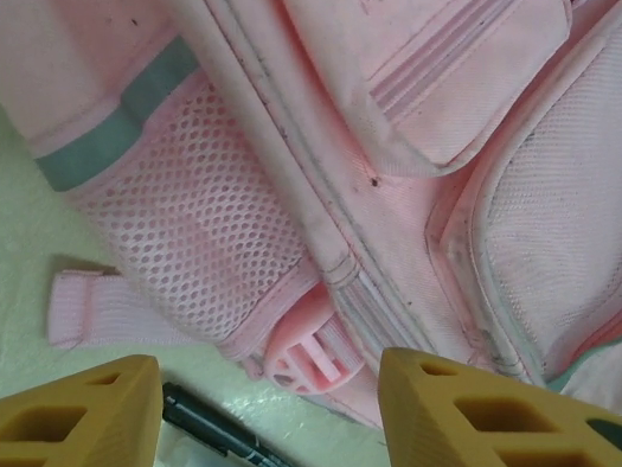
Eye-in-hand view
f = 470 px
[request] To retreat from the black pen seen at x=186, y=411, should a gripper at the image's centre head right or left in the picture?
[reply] right
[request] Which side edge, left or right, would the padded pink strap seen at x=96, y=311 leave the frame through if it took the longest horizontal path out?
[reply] right
